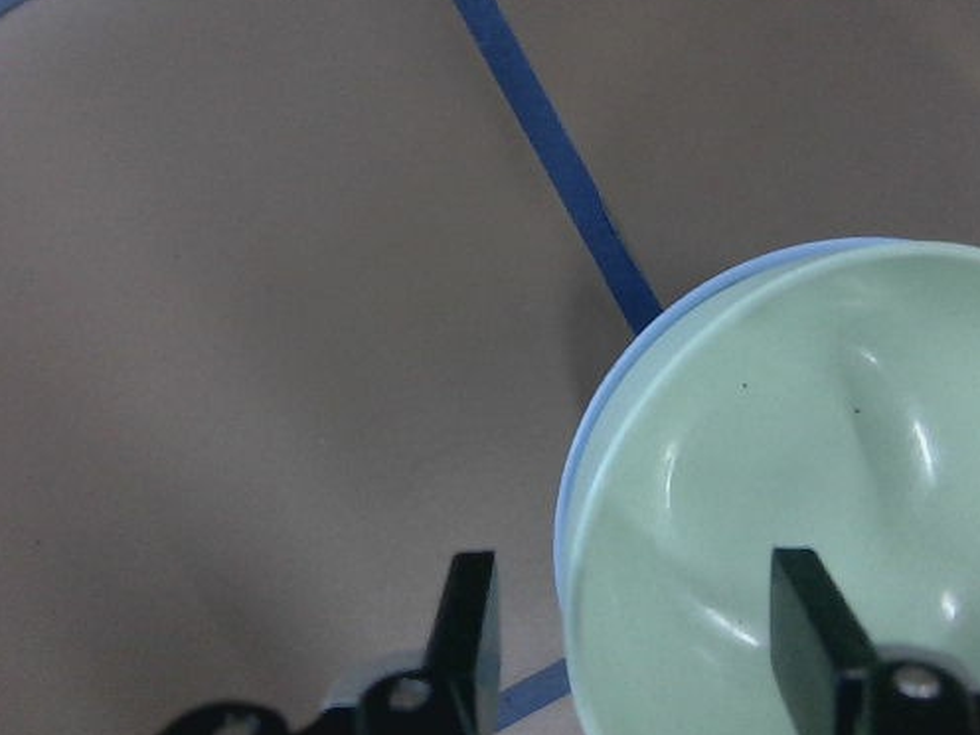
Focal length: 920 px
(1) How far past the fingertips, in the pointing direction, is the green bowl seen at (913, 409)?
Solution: 0.080 m along the approach axis.
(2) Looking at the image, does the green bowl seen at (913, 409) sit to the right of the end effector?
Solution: Yes
